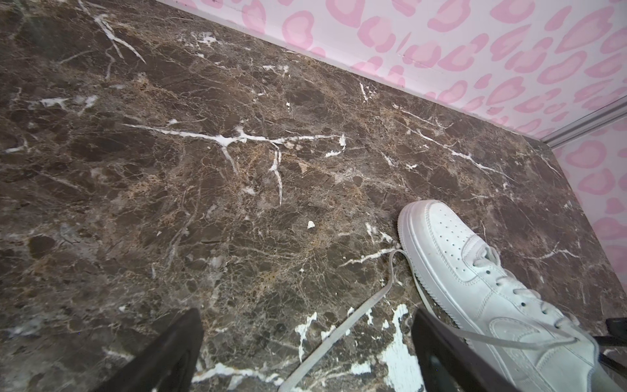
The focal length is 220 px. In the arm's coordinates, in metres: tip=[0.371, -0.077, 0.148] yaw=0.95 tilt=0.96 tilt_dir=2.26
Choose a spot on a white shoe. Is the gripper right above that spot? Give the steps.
White shoe: at (532, 343)
Where the gripper would land: (251, 316)
Offset right in the image ≈ 0.251 m
Offset up in the image ≈ -0.024 m
Image right, in the arm's axes = (cos(yaw), sin(yaw)) = (cos(0.95), sin(0.95)) = (0.582, 0.813)
Image up, in the arm's axes = (-sin(yaw), cos(yaw)) = (-0.813, 0.582)
Move = offset right × image right + offset up × image up = 0.251 × (0.582, 0.813) + (-0.024) × (-0.813, 0.582) = (0.166, 0.190) m
New position = tip + move = (0.371, -0.077) + (0.166, 0.190) = (0.537, 0.113) m
Distance to move = √(0.166² + 0.190²) = 0.252 m
Lined up (within 0.02 m)? 0.252 ≥ 0.02, so no
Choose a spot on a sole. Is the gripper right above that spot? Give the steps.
Sole: at (423, 272)
Where the gripper would land: (251, 316)
Offset right in the image ≈ 0.211 m
Offset up in the image ≈ 0.044 m
Image right, in the arm's axes = (cos(yaw), sin(yaw)) = (cos(0.95), sin(0.95)) = (0.582, 0.813)
Image up, in the arm's axes = (-sin(yaw), cos(yaw)) = (-0.813, 0.582)
Move = offset right × image right + offset up × image up = 0.211 × (0.582, 0.813) + 0.044 × (-0.813, 0.582) = (0.087, 0.197) m
New position = tip + move = (0.371, -0.077) + (0.087, 0.197) = (0.458, 0.120) m
Distance to move = √(0.087² + 0.197²) = 0.215 m
Lined up (within 0.02 m)? 0.215 ≥ 0.02, so no
